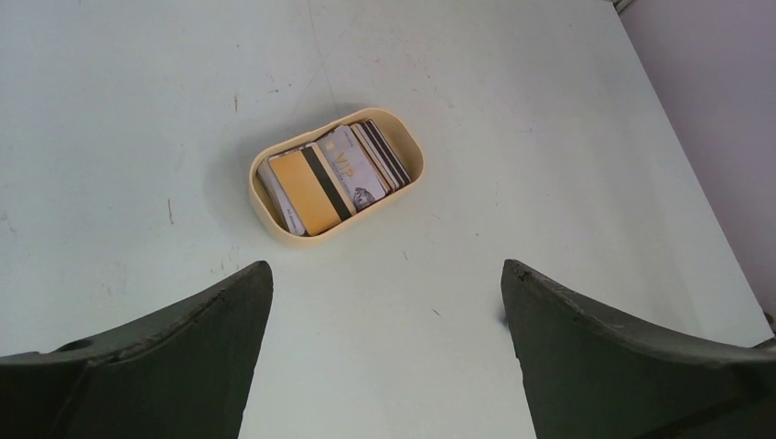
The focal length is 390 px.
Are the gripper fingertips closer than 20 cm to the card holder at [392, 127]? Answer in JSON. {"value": false}
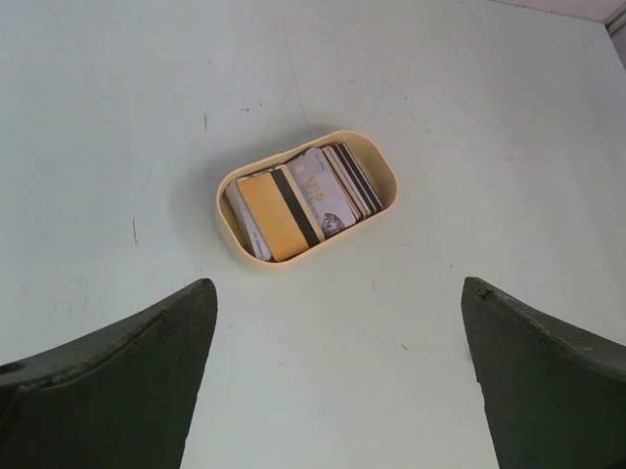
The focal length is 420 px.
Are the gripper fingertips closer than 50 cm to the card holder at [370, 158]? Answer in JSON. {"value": true}
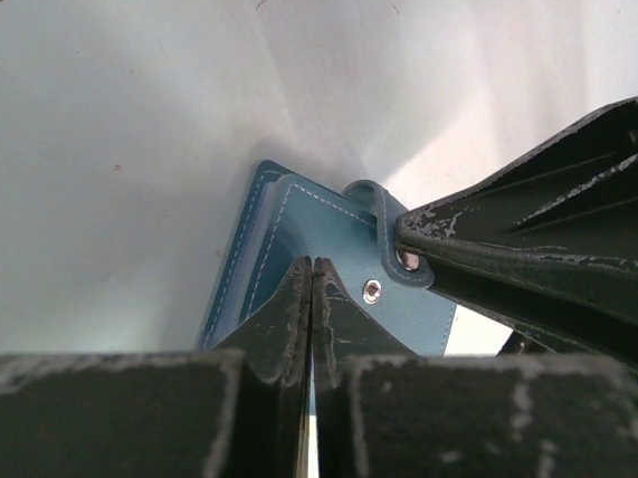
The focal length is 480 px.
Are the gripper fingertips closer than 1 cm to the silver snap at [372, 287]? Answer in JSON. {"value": false}
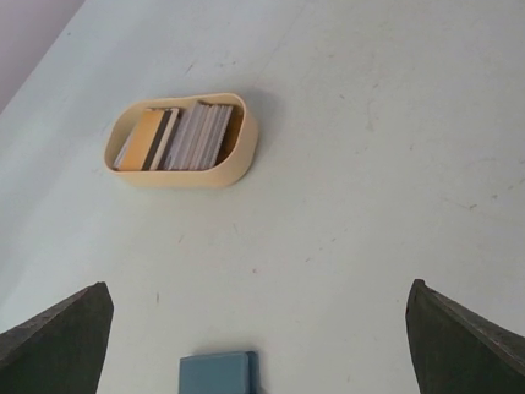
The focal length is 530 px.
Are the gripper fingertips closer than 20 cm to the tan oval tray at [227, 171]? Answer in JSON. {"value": false}
